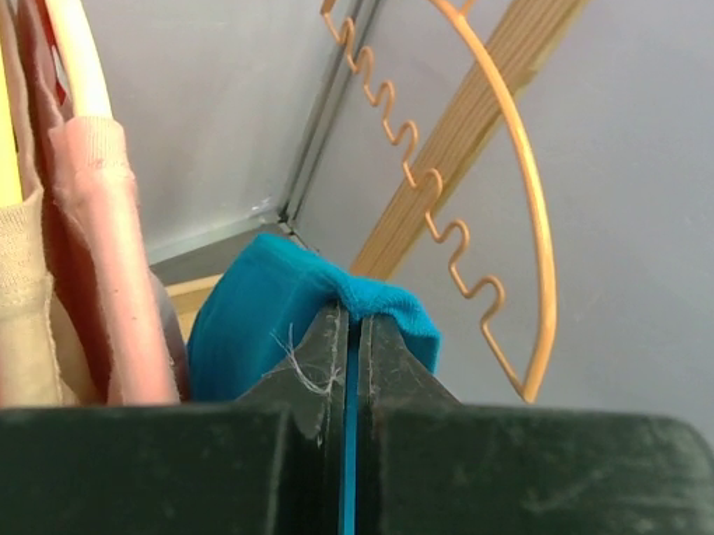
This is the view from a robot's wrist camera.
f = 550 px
Question: What's the front-to-back distance from the teal cloth at x=262, y=314 to the spot at x=644, y=364, relative to the camera? [m] Leave out the unit.
Answer: 0.44

Question: What's the range from the camera to the spot at x=133, y=17? [m] Leave out the unit.
Answer: 0.51

Question: The spot at x=130, y=21 and the teal cloth at x=262, y=314: distance? [m] Leave out the unit.
Answer: 0.47

Question: depth of the spot at x=130, y=21
[m] Leave out the unit.
Answer: 0.51

Question: distance camera the spot at x=322, y=165
[m] Leave out the unit.
Answer: 0.85

Question: So how far away from us is the spot at x=696, y=293 in this picture? [m] Leave out the unit.
Answer: 0.54

Question: Relative to the camera, is the spot at x=688, y=528 farther off than the spot at x=633, y=308?
Answer: no

Question: how far is it the spot at x=133, y=17 to the spot at x=322, y=165
[m] Leave out the unit.
Answer: 0.39

